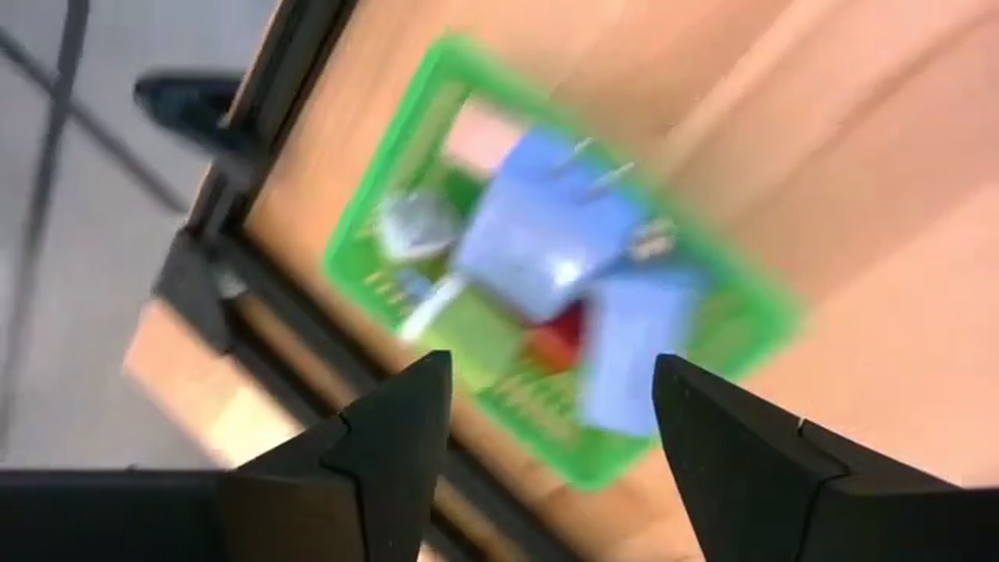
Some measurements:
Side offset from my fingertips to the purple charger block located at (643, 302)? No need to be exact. Laterally, the purple charger block located at (643, 302) lies away from the gripper tips by 0.03 metres to the right.
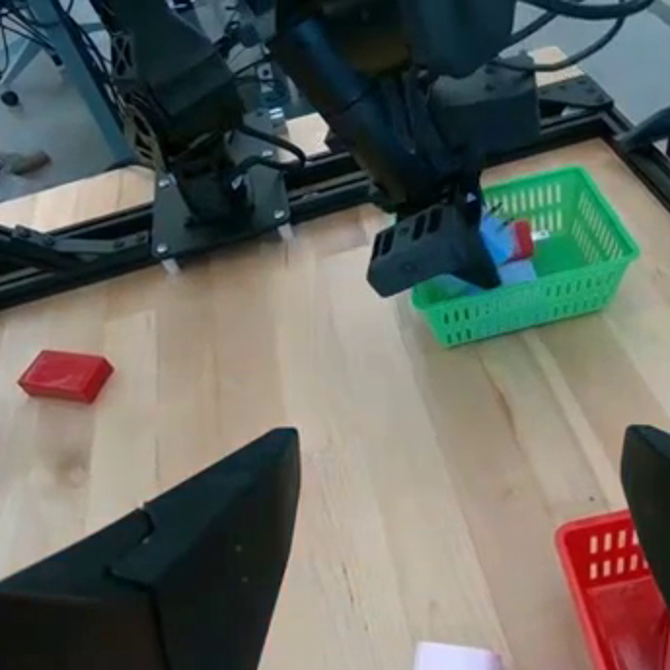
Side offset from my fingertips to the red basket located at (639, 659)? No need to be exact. Laterally, the red basket located at (639, 659) lies away from the gripper tips by 0.10 metres to the right.
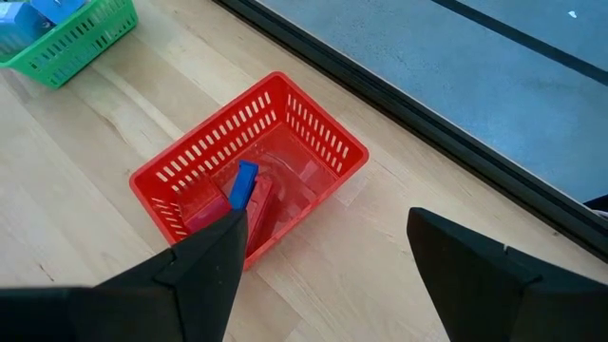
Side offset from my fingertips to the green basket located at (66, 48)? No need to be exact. Laterally, the green basket located at (66, 48) lies away from the gripper tips by 0.26 metres to the left.
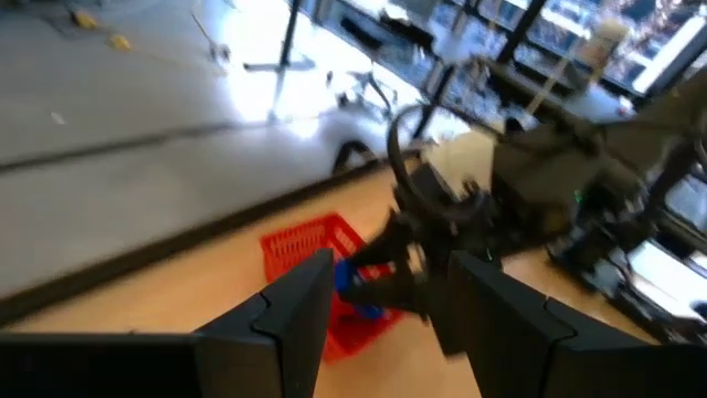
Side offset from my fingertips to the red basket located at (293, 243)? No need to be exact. Laterally, the red basket located at (293, 243) lies away from the gripper tips by 0.08 metres to the left.
